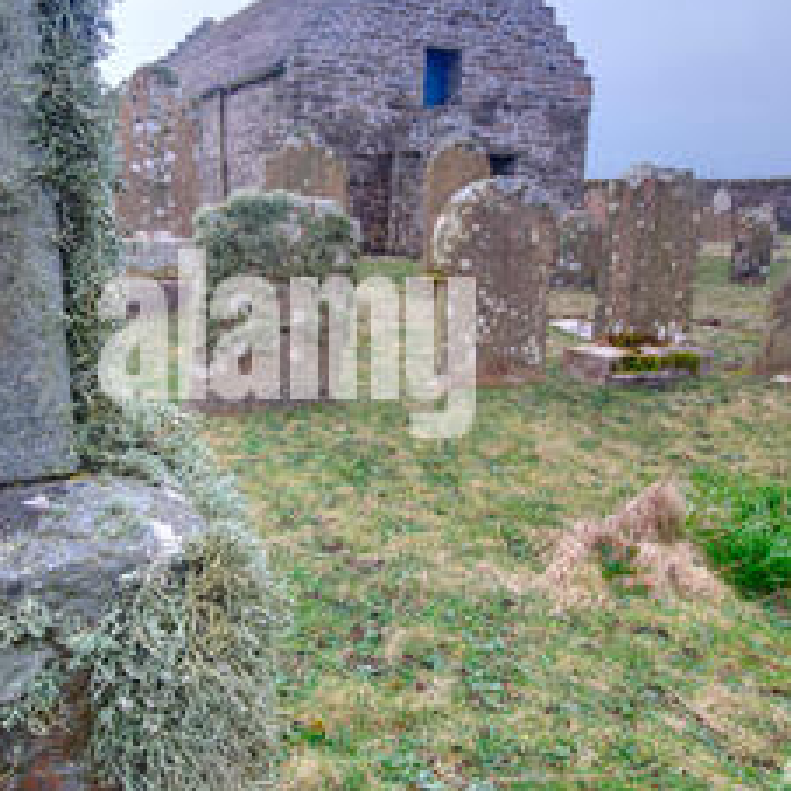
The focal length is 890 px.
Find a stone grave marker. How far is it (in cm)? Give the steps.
Pixel: (502, 274)
Endpoints: (488, 180), (519, 379)
Apparent size = sqrt((519 - 488)^2 + (379 - 180)^2) = 201 px
Actual size ≈ 92.4 cm
Depth = focal length * actual size / apparent size = 890 * 92.4 / 201 = 409.1 cm
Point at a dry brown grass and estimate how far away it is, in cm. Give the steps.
Pixel: (635, 551)
Endpoints: (547, 568), (691, 547)
Apparent size = sqrt((691 - 547)^2 + (568 - 547)^2) = 146 px
Actual size ≈ 38.8 cm
Depth = focal length * actual size / apparent size = 890 * 38.8 / 146 = 236.5 cm
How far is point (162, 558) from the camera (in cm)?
115.2
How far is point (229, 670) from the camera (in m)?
1.169
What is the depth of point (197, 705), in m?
1.156
